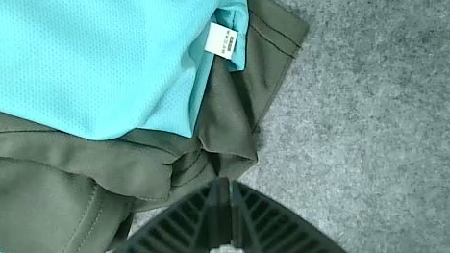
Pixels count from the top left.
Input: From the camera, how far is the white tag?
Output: About 7.6 in
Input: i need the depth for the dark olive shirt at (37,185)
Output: About 7.3 in
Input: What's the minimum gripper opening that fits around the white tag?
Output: About 0.5 in
